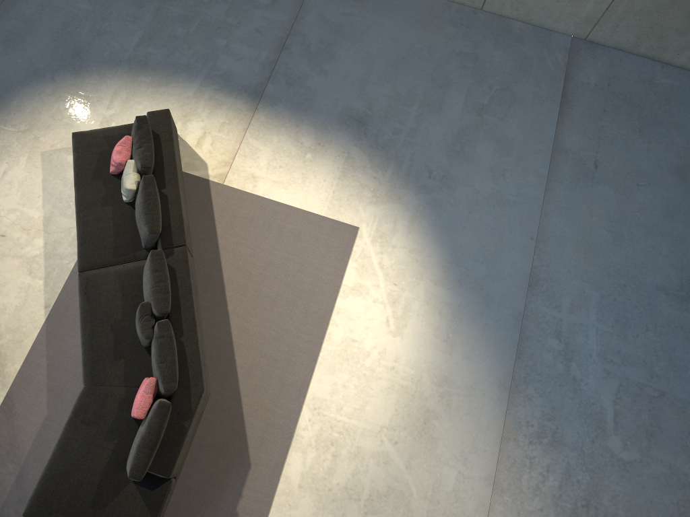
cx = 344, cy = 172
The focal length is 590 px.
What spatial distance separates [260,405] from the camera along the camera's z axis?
5.59 metres

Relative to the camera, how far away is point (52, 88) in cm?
686

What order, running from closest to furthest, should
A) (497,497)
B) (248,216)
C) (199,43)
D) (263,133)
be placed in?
(497,497), (248,216), (263,133), (199,43)

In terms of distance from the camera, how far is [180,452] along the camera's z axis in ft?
16.1

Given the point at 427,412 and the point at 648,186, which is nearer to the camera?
the point at 427,412

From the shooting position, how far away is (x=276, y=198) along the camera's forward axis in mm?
6489

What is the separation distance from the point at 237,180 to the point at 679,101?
555 cm

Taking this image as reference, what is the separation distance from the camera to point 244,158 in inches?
262

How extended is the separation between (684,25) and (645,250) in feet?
9.03

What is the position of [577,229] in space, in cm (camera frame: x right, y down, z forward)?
(259, 64, 660)

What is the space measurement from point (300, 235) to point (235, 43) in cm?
262

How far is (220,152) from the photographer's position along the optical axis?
6671mm

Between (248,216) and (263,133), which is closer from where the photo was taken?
(248,216)

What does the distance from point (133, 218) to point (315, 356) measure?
2249 millimetres

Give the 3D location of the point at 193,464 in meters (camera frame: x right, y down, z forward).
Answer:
(-1.37, 2.64, 5.35)

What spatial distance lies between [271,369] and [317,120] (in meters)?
2.82

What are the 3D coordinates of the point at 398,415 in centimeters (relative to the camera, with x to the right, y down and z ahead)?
(51, 233, 565)

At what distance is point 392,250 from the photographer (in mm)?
6338

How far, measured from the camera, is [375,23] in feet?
24.9

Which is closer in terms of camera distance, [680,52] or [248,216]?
[248,216]

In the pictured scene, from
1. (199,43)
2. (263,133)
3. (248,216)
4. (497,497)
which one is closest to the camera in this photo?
(497,497)

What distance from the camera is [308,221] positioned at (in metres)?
6.40

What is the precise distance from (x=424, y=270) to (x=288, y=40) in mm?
3292
